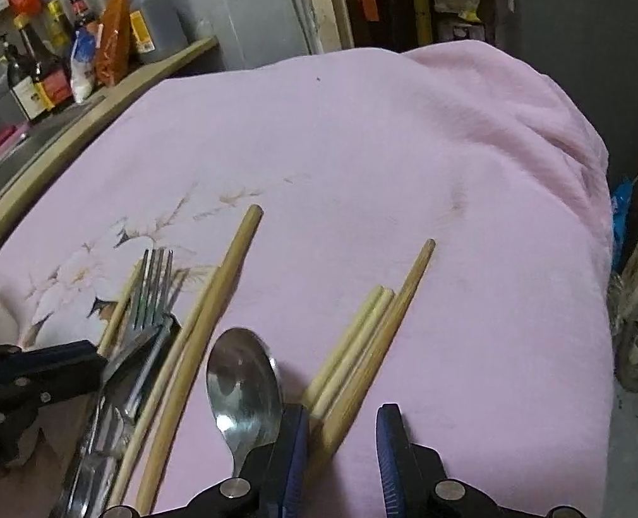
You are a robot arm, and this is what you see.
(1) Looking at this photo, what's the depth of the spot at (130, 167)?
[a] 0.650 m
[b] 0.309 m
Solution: [b]
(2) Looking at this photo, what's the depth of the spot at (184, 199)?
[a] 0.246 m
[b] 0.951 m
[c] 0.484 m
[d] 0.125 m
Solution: [a]
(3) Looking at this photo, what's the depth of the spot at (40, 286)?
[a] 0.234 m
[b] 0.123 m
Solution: [a]
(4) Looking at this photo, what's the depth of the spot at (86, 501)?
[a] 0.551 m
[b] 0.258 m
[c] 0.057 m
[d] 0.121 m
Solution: [d]
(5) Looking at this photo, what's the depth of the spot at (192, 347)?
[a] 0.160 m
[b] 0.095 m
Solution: [a]
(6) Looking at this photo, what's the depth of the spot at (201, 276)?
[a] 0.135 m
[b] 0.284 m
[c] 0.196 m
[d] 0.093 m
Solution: [c]
